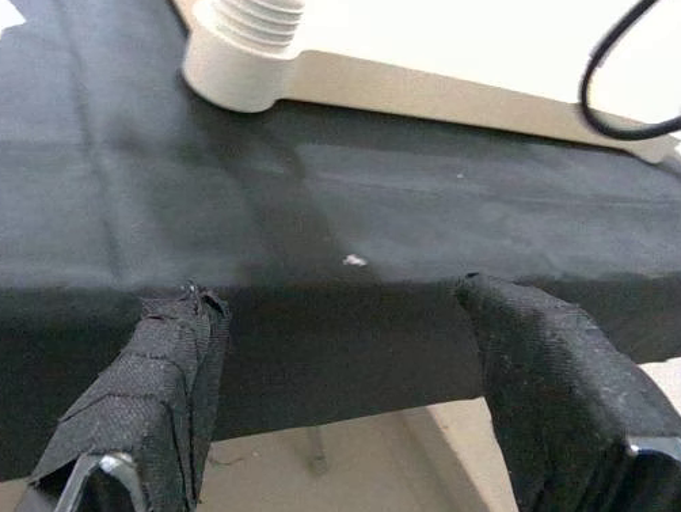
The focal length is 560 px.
farther from viewpoint the surface at [319, 110] vs the surface at [594, 425]: the surface at [319, 110]
closer one (the surface at [665, 436], the surface at [121, 129]): the surface at [665, 436]
estimated depth of the surface at [516, 495]: 8.3 centimeters
sensor-to-surface at [83, 399] distance: 6.6 centimeters
